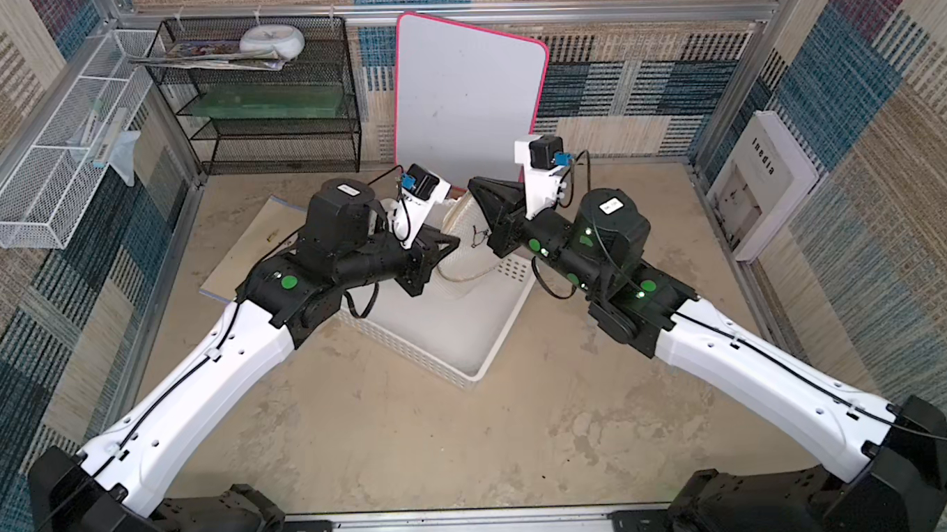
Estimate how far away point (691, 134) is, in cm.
121.7
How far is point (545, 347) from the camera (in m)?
0.951
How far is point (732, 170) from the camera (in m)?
1.083
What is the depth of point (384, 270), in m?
0.606
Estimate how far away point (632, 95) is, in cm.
113.8
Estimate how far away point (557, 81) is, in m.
1.107
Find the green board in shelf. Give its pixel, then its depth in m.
(215, 102), 1.005 m
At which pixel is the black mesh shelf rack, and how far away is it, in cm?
(249, 99), 100.9 cm
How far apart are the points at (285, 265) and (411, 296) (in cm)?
16.4
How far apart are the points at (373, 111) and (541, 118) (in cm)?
37.5
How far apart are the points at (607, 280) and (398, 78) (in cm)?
60.9
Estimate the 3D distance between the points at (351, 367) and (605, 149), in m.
0.769
